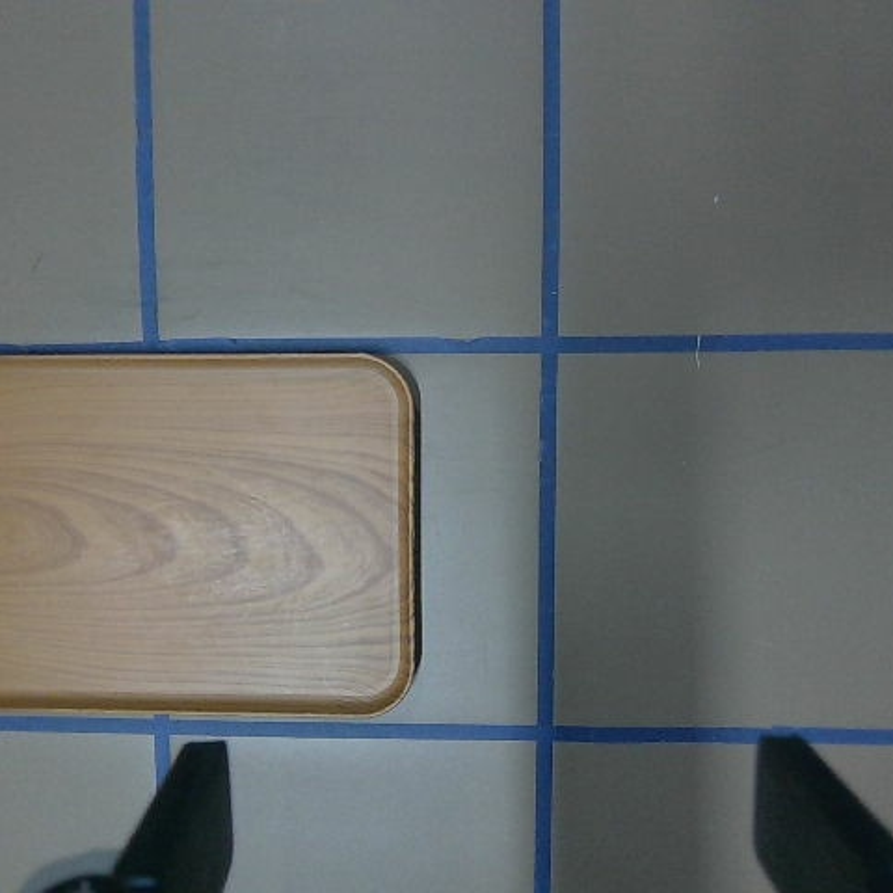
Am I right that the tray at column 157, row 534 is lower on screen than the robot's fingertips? no
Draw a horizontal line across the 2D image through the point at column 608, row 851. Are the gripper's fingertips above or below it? above
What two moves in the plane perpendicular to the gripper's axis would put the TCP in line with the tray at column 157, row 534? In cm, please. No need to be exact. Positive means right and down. (-18, 4)
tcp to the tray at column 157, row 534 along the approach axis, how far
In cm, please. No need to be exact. 37
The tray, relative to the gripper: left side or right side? left
